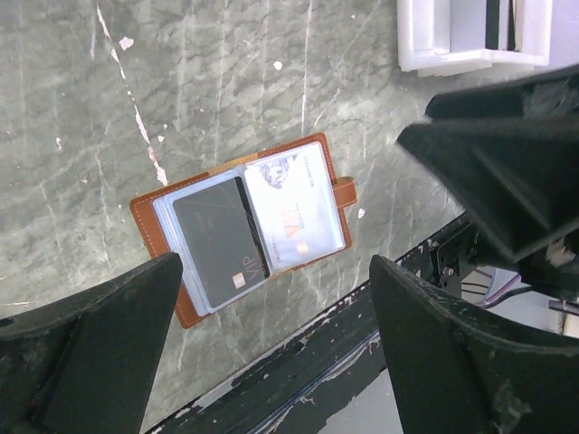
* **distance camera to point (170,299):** 14.4 cm
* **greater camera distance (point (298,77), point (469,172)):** Point (298,77)
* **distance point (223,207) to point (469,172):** 15.9 cm
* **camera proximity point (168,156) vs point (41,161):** Point (41,161)
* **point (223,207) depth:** 25.4 cm
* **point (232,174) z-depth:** 25.6 cm
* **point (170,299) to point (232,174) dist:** 13.0 cm
